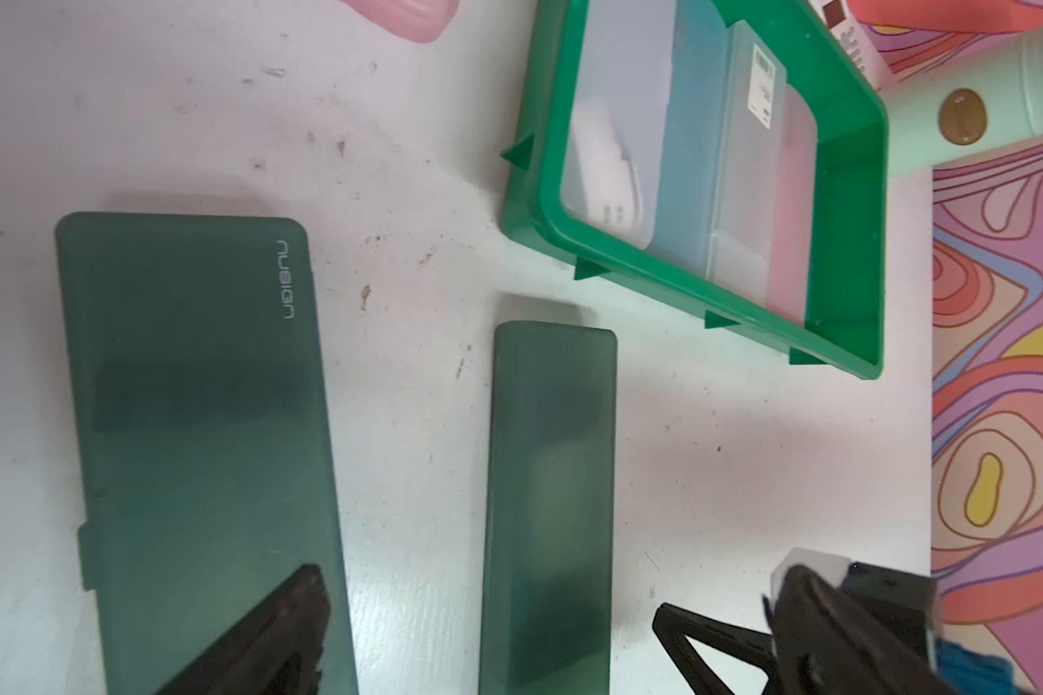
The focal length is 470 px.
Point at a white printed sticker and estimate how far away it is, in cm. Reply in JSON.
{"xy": [762, 68], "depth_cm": 36.9}
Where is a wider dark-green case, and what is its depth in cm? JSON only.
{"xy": [189, 299], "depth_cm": 15.4}
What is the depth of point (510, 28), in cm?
26.4
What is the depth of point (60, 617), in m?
0.150
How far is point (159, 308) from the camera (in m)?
0.149
